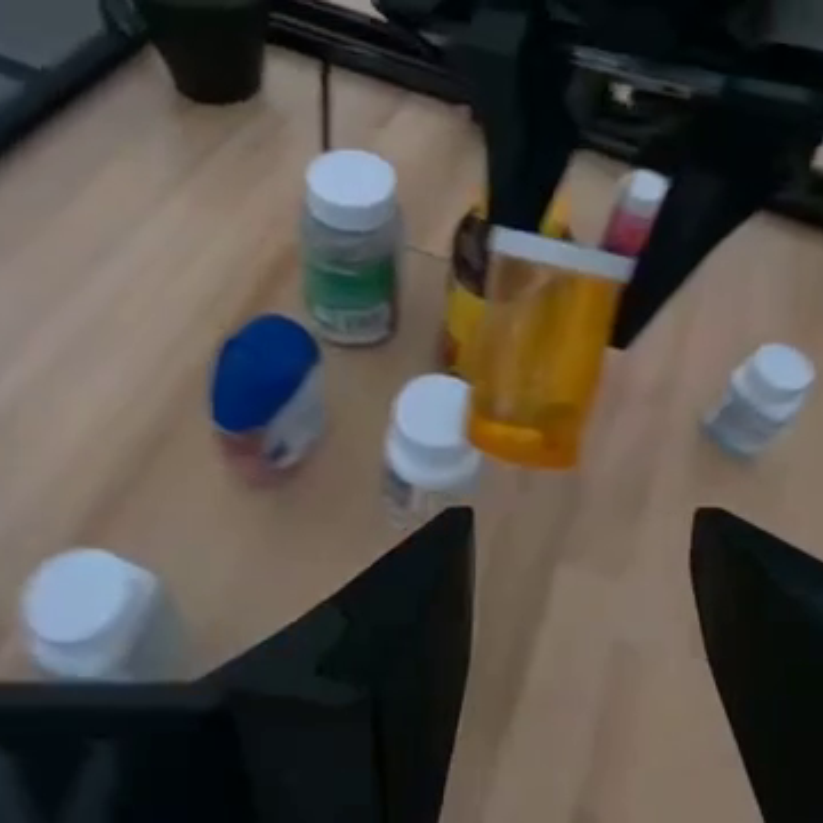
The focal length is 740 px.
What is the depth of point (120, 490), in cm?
46.0
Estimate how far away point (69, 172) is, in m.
0.612
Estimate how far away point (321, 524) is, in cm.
42.4
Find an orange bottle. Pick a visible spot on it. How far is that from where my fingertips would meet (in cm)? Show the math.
Where the fingertips would meet: pixel (590, 548), depth ≈ 11.0 cm
Orange bottle: pixel (536, 344), depth ≈ 22.0 cm
Ahead = object depth - fingertip depth = 22.0 - 11.0 = 11.0 cm
Right of the fingertips ≈ -0.6 cm
Down from the fingertips ≈ -4.1 cm
Straight-line distance = √(ahead² + right² + down²) = √(11.0² + (-0.6)² + (-4.1)²) = 11.8 cm
